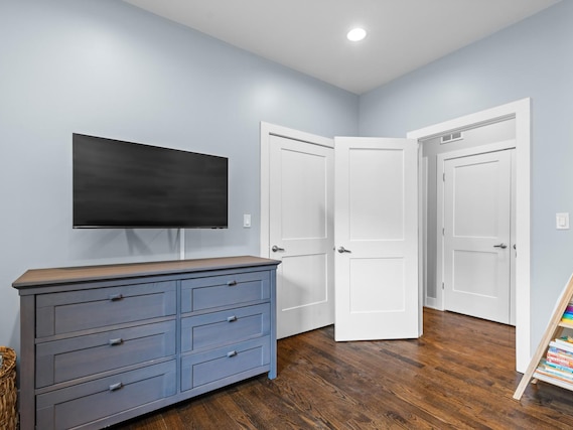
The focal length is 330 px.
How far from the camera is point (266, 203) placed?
9.96 feet

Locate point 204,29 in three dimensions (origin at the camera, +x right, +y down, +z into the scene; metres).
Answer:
(-0.66, -1.50, 2.67)

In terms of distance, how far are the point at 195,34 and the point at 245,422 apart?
9.21ft

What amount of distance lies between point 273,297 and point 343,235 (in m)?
1.10

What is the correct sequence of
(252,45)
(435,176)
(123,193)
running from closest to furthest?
(123,193), (252,45), (435,176)

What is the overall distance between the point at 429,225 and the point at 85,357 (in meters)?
4.08

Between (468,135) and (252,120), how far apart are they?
2.75m

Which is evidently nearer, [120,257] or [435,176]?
[120,257]

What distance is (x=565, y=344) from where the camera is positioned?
1909 mm

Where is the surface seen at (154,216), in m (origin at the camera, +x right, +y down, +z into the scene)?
(-0.87, 0.01, 2.19)

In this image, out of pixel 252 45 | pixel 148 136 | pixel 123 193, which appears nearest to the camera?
pixel 123 193

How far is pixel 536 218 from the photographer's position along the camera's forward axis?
2.33 meters

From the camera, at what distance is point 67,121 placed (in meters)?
2.14

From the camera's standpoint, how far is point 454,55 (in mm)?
2917

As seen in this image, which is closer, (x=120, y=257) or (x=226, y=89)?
(x=120, y=257)

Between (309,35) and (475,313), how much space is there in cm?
359

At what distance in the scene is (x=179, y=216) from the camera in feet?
7.55

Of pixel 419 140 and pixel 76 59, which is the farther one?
pixel 419 140

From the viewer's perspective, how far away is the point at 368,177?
3166 millimetres

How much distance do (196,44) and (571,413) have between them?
3.59m

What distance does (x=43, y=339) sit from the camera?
1579 millimetres

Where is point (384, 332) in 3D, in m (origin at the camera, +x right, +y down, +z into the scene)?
(0.95, 1.15, 3.15)

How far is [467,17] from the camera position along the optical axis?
8.02 ft
